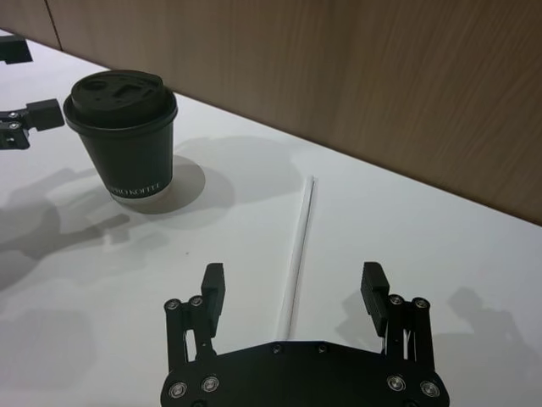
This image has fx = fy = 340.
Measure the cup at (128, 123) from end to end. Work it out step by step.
Real size ≈ 11.5 cm
Edges: (98, 73), (167, 186)
Apparent size = √((167 - 98)² + (186 - 73)²) = 132 px
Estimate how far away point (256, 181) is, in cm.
37.4
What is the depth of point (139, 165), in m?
0.287
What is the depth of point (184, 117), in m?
0.451
